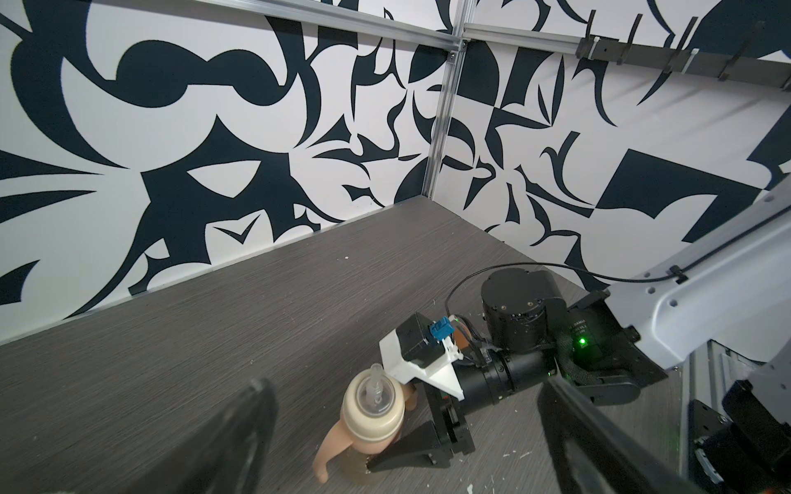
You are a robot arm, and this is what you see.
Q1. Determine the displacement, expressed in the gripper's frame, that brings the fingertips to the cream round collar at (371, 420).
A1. 3 centimetres left, 16 centimetres down and 9 centimetres forward.

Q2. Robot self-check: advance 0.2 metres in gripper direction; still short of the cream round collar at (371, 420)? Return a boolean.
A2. false

